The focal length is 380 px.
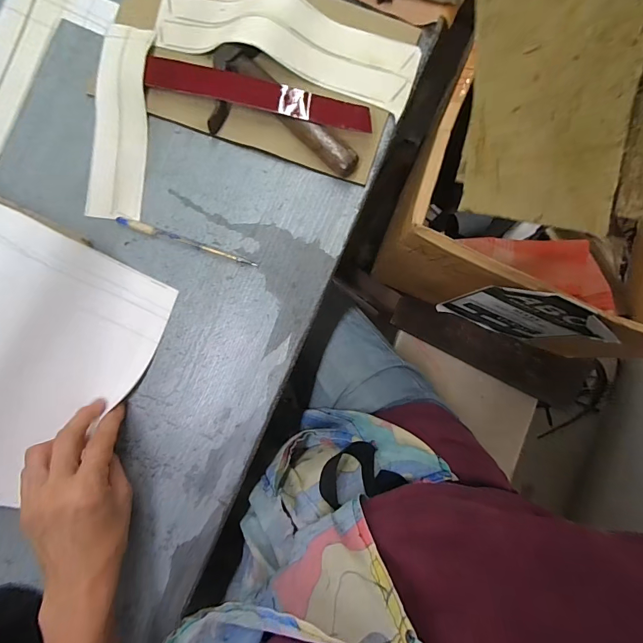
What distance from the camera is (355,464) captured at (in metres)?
0.389

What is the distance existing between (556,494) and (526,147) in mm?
1113

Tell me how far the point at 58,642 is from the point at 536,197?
0.479m

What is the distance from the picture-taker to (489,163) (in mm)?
296

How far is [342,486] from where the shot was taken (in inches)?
14.68

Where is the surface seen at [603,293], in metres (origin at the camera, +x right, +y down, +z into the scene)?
(0.368, -0.036, 0.503)

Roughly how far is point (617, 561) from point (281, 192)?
0.371 metres

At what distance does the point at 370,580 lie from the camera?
0.229 meters

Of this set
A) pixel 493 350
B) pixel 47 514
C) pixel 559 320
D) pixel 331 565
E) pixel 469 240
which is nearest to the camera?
pixel 331 565

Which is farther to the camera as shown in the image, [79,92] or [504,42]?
[79,92]

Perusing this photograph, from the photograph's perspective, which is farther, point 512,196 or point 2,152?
point 2,152

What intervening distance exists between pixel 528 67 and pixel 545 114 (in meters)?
0.033

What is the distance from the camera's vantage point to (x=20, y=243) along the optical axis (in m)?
0.343

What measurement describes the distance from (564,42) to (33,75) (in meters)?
0.482

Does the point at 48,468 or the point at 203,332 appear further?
the point at 203,332

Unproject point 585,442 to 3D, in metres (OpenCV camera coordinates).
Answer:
(0.734, 0.336, 1.074)

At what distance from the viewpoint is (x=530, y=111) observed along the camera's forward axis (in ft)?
0.848

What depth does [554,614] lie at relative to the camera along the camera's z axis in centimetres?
19.0

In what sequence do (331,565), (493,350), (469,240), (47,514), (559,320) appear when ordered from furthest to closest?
(493,350) > (469,240) > (559,320) > (47,514) > (331,565)

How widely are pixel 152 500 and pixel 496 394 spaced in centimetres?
49.6

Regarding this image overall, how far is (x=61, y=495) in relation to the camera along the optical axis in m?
0.297

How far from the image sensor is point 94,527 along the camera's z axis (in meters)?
0.301

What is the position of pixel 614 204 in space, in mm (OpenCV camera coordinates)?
(175, -70, 231)
